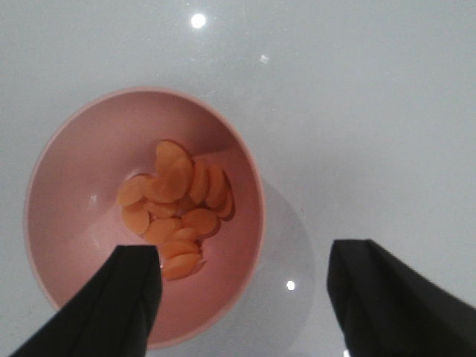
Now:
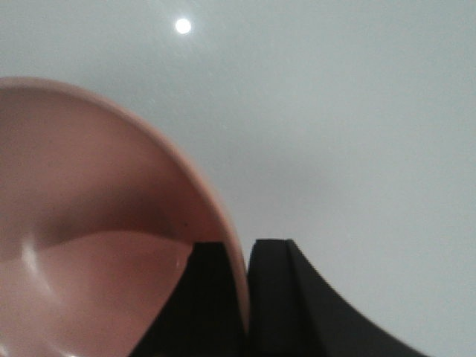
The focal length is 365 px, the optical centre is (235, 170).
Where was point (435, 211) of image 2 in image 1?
[434, 55]
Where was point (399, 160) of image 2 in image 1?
[385, 16]
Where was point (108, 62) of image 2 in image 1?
[92, 15]
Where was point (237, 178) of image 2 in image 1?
[229, 82]
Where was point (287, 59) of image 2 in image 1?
out of view
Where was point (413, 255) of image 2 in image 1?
[421, 104]
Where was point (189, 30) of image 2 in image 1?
out of view
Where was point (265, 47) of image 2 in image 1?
out of view
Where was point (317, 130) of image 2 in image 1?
[296, 14]
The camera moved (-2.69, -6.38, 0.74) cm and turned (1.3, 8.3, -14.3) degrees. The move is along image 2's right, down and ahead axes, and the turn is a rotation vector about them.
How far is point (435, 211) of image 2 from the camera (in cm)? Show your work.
In image 1: (434, 55)
Lens distortion: small
Without the rotation = (434, 55) rotated by (-1.3, -8.3, 14.3) degrees = (389, 114)
Disparity in y = 114 − 211 = -97 px
Pixels from centre = 114 − 170 = -56 px
Depth = (focal length × move down − pixels from centre × move ahead) ÷ disparity = (365 × (-6.38) − (-56) × 0.74) ÷ (-97) = (-2328.7 − (-41.44)) ÷ (-97) = -2287.26 ÷ (-97) = 23.6 cm
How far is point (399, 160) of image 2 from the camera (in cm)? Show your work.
In image 1: (385, 16)
Lens distortion: small
Without the rotation = (385, 16) rotated by (-1.3, -8.3, 14.3) degrees = (356, 66)
Disparity in y = 66 − 160 = -94 px
Pixels from centre = 66 − 170 = -104 px
Depth = (focal length × move down − pixels from centre × move ahead) ÷ disparity = (365 × (-6.38) − (-104) × 0.74) ÷ (-94) = (-2328.7 − (-76.96)) ÷ (-94) = -2251.74 ÷ (-94) = 24.0 cm
